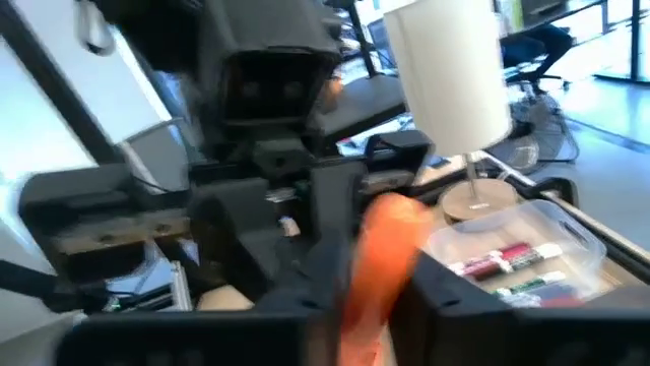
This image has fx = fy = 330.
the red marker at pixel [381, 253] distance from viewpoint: 8.1 cm
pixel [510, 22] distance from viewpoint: 214.9 cm
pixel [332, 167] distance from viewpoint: 14.5 cm
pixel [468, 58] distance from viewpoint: 47.1 cm
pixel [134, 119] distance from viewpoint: 293.5 cm
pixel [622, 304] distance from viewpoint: 33.7 cm
